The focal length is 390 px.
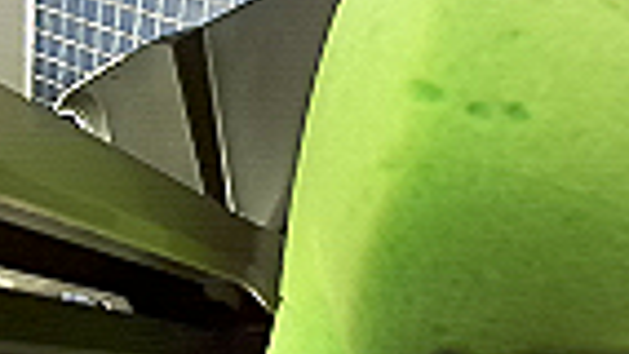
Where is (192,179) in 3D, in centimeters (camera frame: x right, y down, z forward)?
(-12.8, 0.2, 41.1)

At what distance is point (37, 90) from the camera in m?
0.93

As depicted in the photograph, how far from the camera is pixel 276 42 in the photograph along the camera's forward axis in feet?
1.28

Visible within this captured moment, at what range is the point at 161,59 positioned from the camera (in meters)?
0.41

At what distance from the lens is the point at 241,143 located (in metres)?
0.41

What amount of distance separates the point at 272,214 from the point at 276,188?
0.03 meters

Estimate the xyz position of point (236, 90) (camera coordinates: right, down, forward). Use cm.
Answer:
(-8.3, -9.3, 41.7)

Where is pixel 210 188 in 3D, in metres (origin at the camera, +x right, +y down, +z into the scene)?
(-0.109, 0.011, 0.410)

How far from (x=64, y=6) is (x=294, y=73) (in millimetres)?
729

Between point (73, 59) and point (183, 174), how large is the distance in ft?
2.10

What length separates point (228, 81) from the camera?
0.42m

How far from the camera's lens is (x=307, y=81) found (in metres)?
0.37

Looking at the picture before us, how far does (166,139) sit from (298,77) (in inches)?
6.37

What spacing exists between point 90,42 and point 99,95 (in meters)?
0.46

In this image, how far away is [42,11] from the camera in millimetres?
860

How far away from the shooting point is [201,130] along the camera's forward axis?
41.5 cm

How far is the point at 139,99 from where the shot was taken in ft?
1.43

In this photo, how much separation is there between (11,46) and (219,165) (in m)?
0.78
